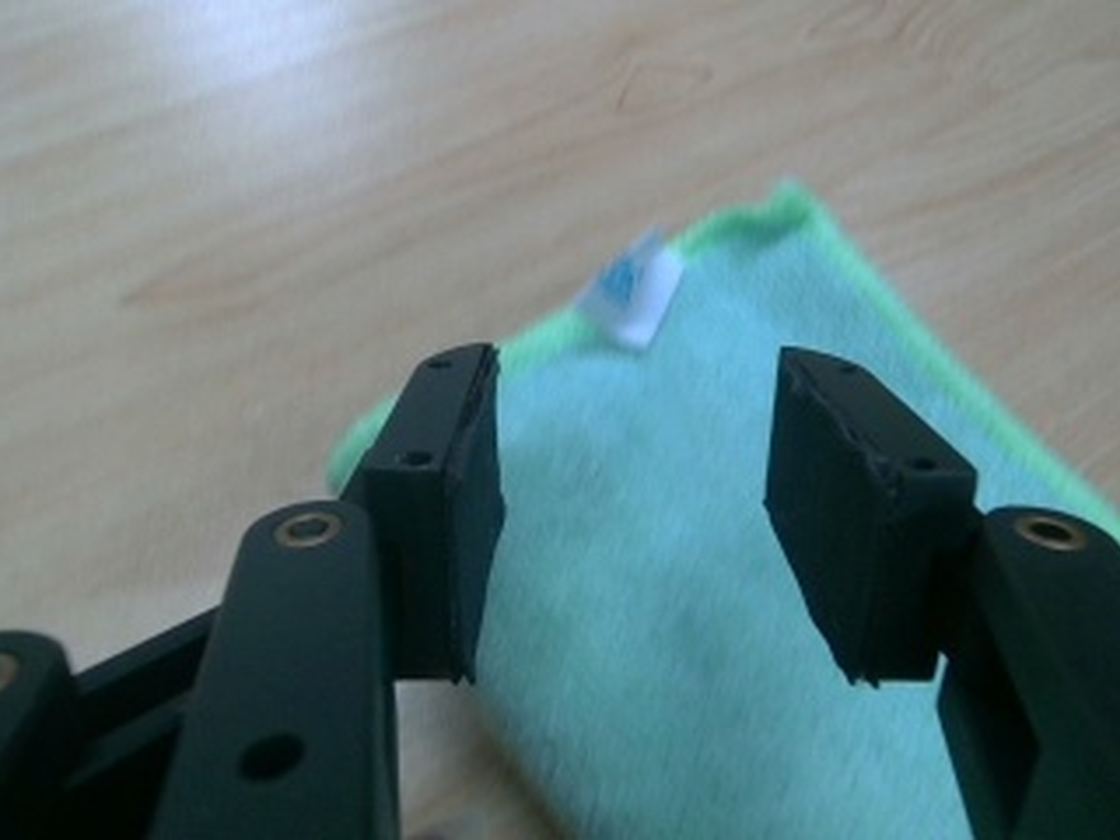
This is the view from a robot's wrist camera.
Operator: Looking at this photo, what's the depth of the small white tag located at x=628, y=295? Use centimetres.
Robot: Around 17 centimetres.
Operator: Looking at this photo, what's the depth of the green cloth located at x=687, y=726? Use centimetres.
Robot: Around 13 centimetres.
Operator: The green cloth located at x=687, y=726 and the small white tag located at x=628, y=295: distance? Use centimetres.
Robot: Around 9 centimetres, point to point.
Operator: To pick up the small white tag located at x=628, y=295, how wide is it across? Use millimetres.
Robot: roughly 17 millimetres
